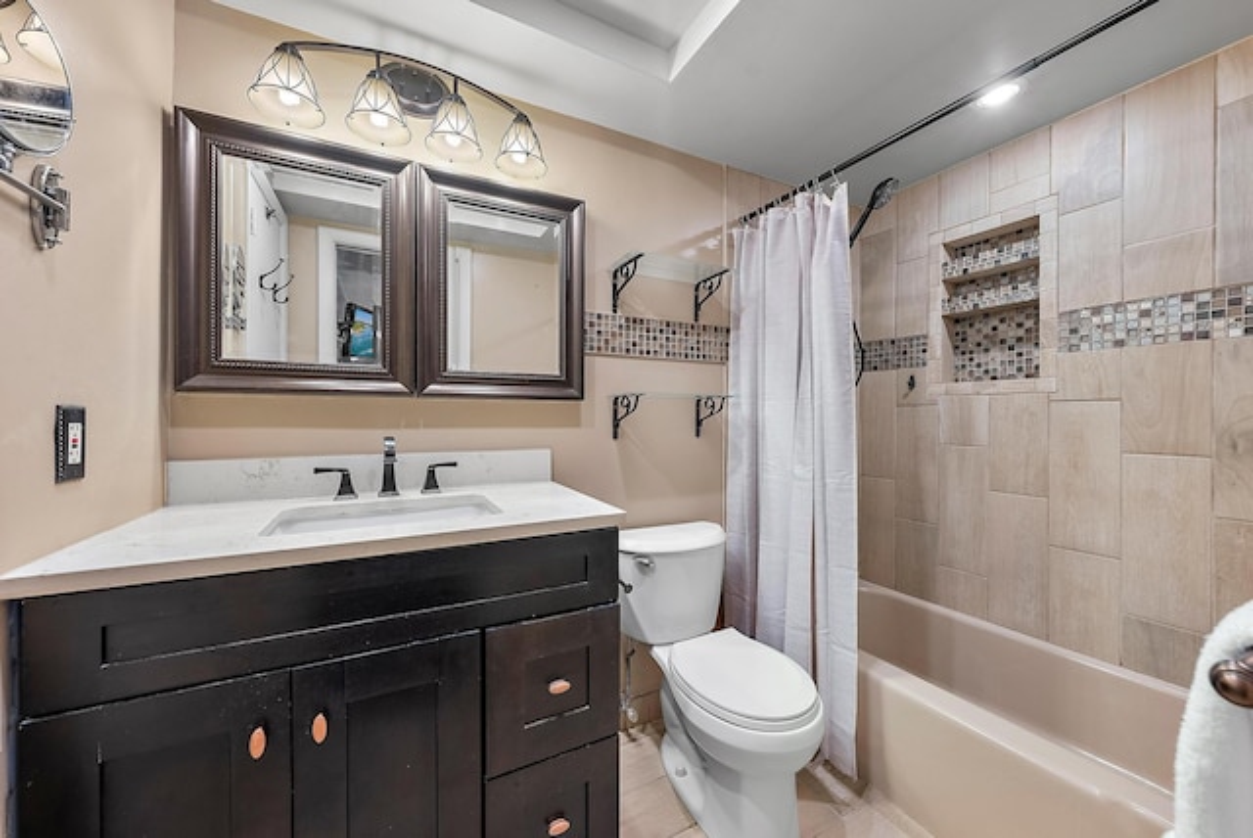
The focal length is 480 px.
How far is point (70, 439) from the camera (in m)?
0.871
